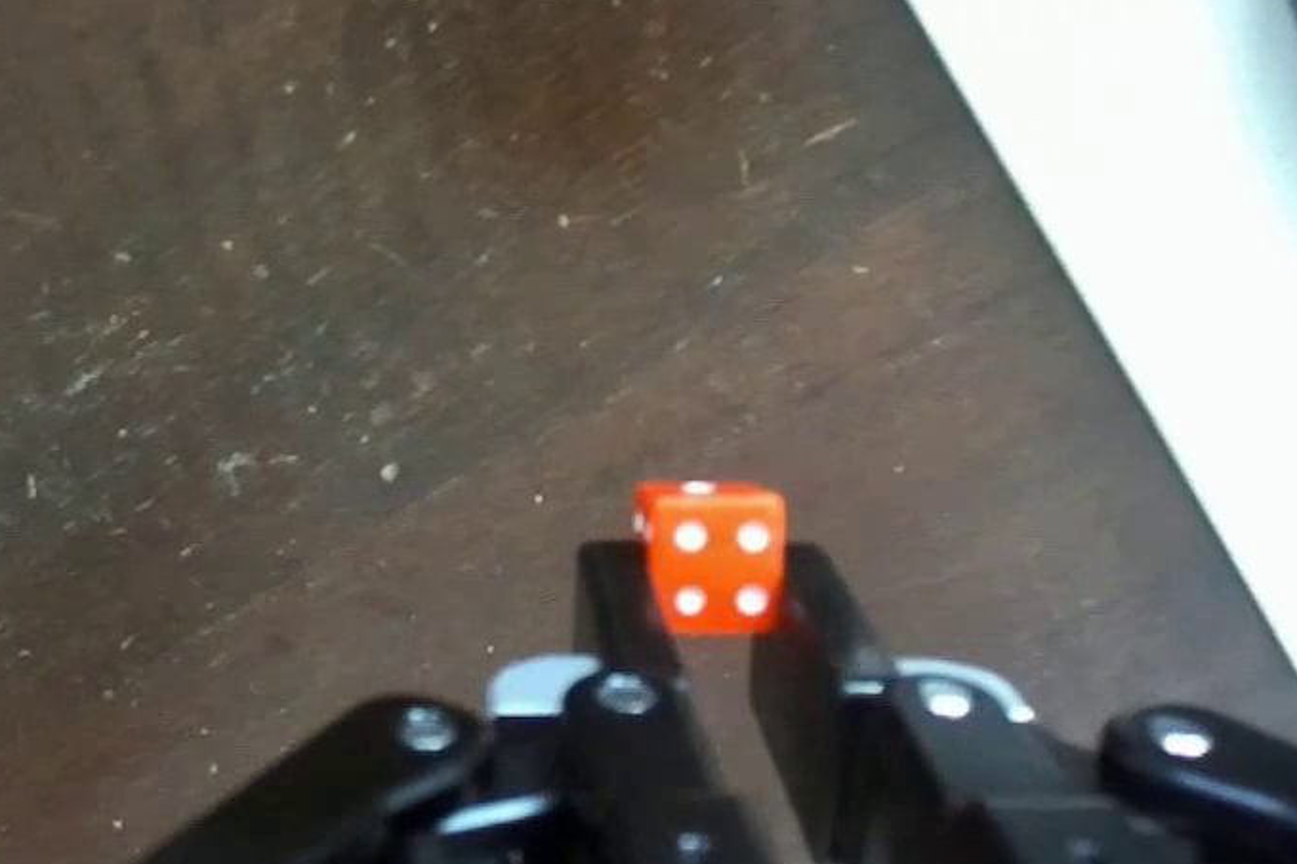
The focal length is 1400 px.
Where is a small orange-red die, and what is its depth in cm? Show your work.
Position in the image: (714, 563)
Endpoints: (711, 483), (711, 637)
Size in the image = 637 − 483 = 154 px
Real size ≈ 1.8 cm
Distance = focal length × real size ÷ size in the image = 1400 × 1.8 ÷ 154 = 16.4 cm
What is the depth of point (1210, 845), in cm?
11.3
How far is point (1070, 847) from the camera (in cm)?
9.8
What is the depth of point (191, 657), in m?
0.30
